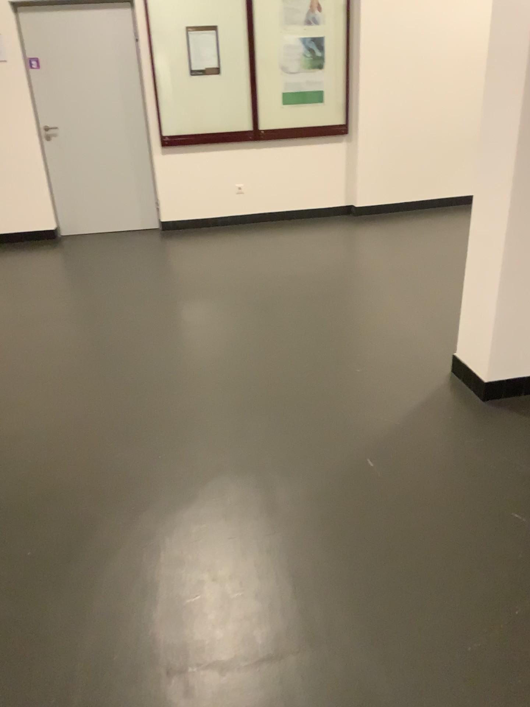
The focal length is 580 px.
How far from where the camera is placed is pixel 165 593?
1.73 metres

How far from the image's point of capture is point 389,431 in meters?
2.45

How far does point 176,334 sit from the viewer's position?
3.49 meters

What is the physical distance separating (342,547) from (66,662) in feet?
2.83

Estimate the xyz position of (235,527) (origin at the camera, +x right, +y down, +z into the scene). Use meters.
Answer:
(-0.10, 0.62, 1.98)

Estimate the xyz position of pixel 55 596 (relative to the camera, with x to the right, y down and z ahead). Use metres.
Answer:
(-0.62, 0.75, 1.74)

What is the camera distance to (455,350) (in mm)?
2766

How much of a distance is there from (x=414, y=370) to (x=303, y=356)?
0.58 metres

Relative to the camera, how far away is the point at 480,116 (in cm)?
232

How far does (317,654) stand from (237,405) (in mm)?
1309

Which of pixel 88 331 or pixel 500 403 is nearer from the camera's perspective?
pixel 500 403

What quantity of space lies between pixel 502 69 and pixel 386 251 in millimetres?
2660

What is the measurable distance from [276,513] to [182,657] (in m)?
0.61

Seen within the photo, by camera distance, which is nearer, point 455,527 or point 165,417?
point 455,527

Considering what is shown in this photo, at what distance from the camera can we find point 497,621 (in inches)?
62.5

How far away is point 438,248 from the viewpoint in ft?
15.9

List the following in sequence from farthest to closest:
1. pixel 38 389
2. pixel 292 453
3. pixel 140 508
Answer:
pixel 38 389
pixel 292 453
pixel 140 508

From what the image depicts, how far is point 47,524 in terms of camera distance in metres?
2.03

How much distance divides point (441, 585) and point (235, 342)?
75.1 inches

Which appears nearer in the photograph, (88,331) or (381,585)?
(381,585)

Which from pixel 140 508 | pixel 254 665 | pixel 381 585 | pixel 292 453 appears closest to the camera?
pixel 254 665

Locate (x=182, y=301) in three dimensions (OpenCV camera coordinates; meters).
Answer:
(-0.56, -0.31, 4.02)

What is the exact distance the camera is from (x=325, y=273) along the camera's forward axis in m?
4.38
